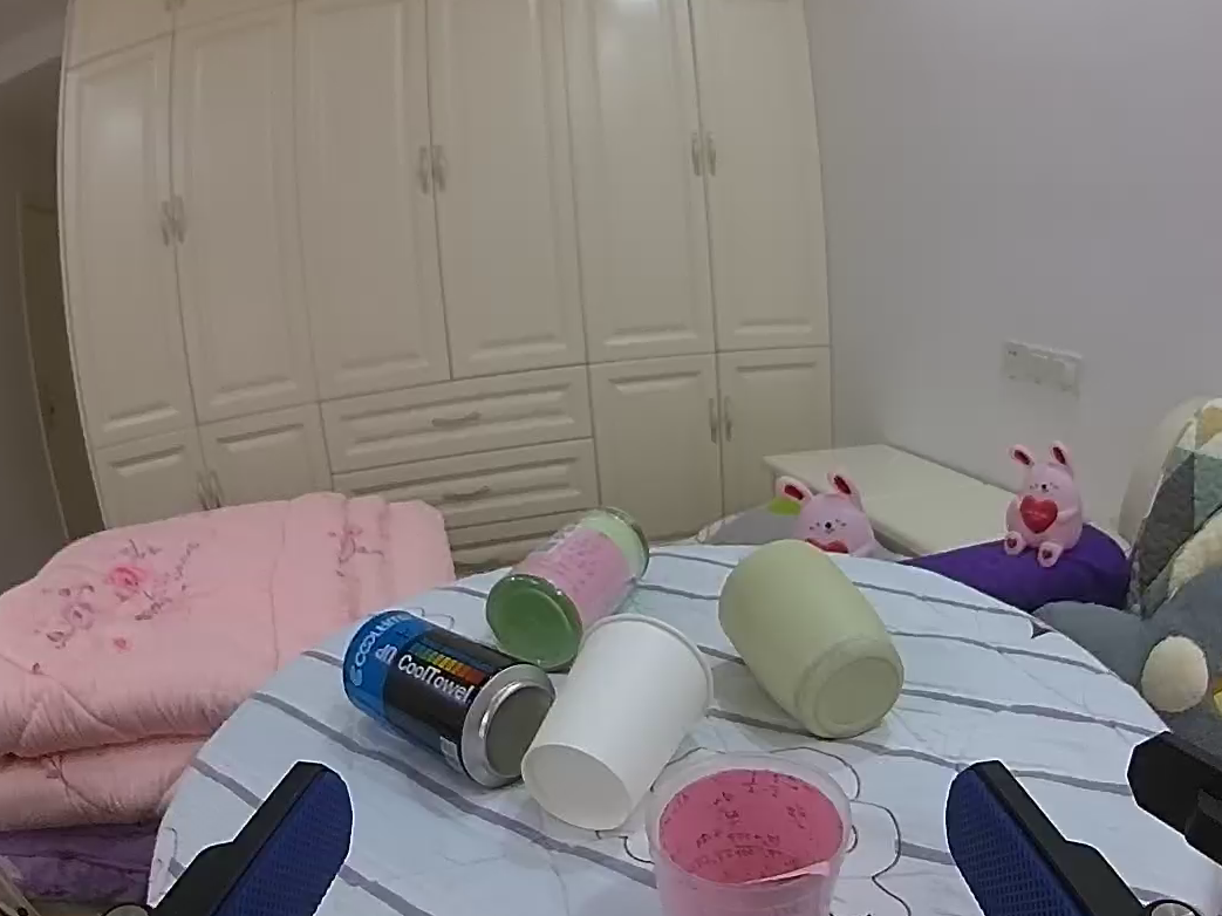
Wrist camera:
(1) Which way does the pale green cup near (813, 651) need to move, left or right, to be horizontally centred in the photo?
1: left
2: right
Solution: 1
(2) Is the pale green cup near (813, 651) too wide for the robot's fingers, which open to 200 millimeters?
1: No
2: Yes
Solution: 1
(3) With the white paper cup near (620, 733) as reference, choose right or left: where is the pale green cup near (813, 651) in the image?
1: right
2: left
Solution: 1
